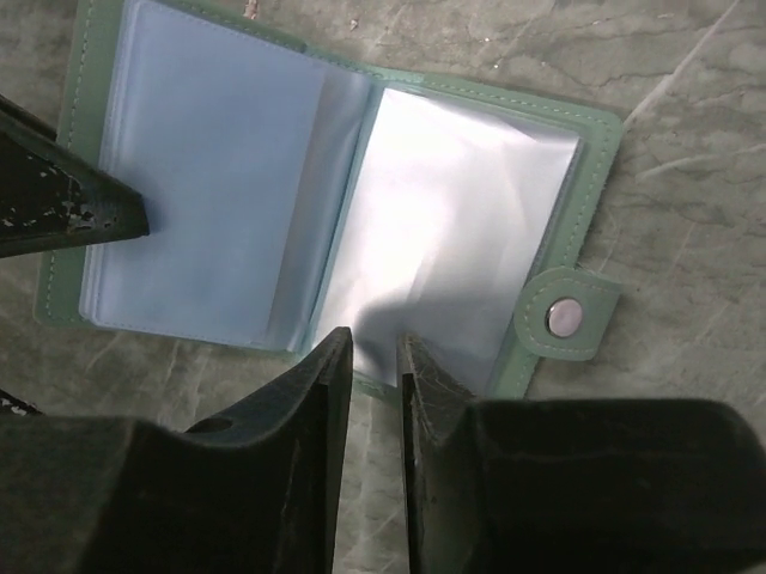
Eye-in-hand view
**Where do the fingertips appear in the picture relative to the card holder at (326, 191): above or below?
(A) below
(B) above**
(A)

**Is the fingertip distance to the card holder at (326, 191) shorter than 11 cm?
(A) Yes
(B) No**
(A)

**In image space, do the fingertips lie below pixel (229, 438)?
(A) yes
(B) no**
(B)

